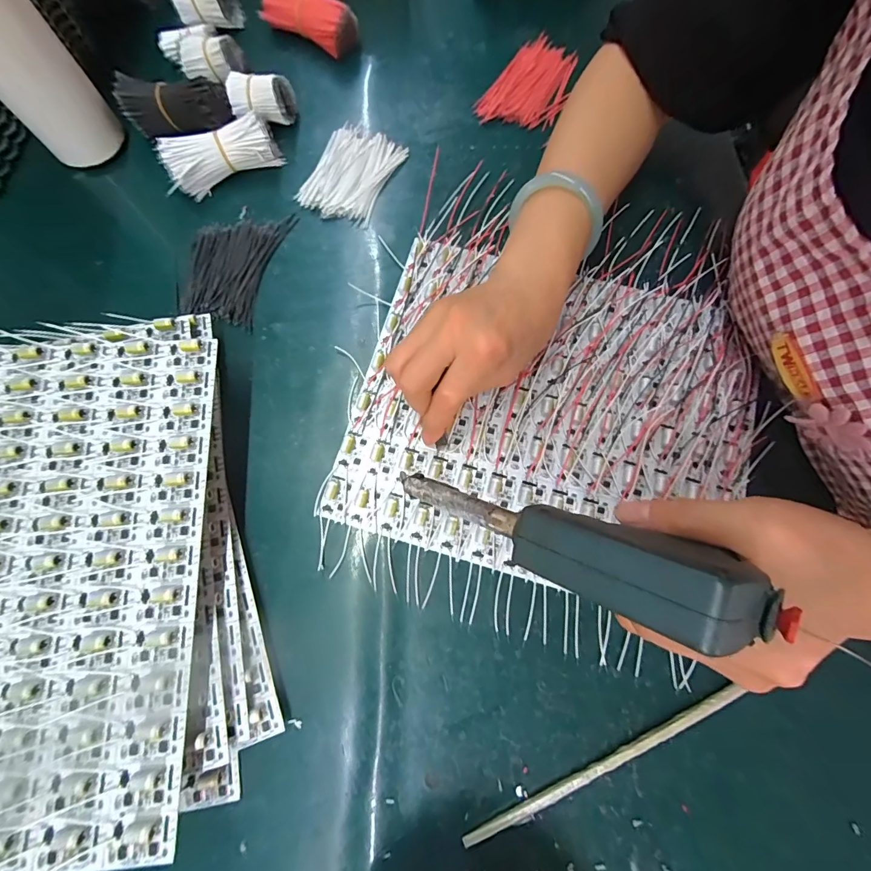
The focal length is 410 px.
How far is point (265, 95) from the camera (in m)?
0.35
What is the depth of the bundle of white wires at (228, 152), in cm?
35.0
